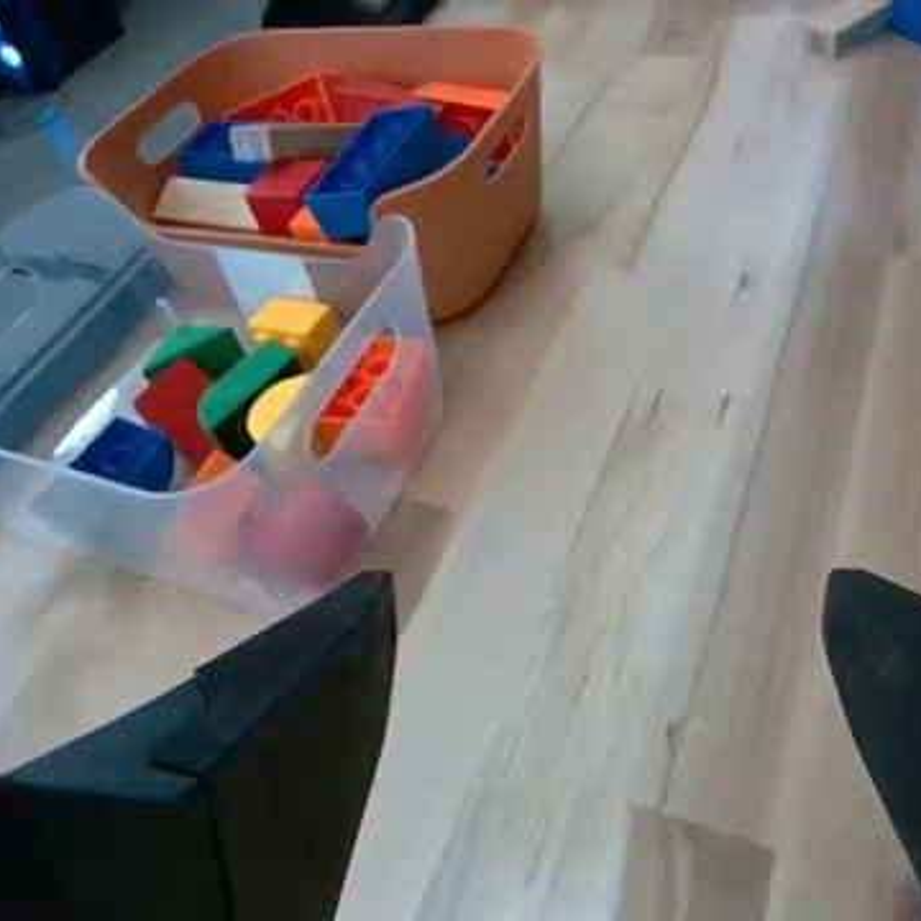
**If the red block located at (x=277, y=193) slid sideways at a constant speed, which way, right or left, would get it out of the photo later?**
Right.

**If you slide a sheet of paper down over the printed photo from its top edge, which of the red block located at (x=277, y=193) or the small green block located at (x=272, y=362) gets hidden first?**
The red block.

